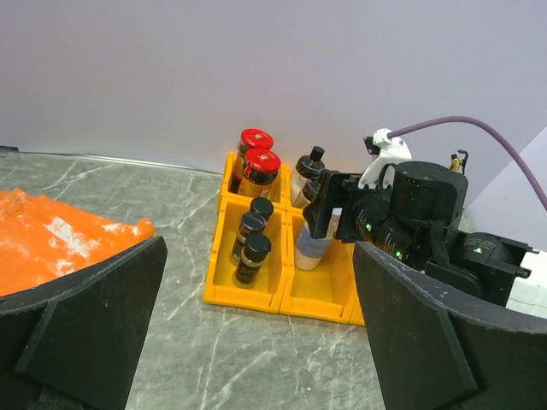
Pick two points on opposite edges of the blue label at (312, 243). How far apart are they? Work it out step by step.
True size ≈ 5.4 cm
Opposite edges: (298, 237), (325, 250)
Apparent size = √((325 - 298)² + (250 - 237)²) = 30 px
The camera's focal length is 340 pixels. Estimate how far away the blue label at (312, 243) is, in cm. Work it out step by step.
Depth = focal length × true size / apparent size = 340 × 5.4 / 30 = 61.2 cm
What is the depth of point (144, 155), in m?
0.712
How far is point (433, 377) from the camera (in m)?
0.076
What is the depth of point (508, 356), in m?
0.052
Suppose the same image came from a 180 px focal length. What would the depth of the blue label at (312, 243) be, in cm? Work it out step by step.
Depth = focal length × true size / apparent size = 180 × 5.4 / 30 = 32.4 cm
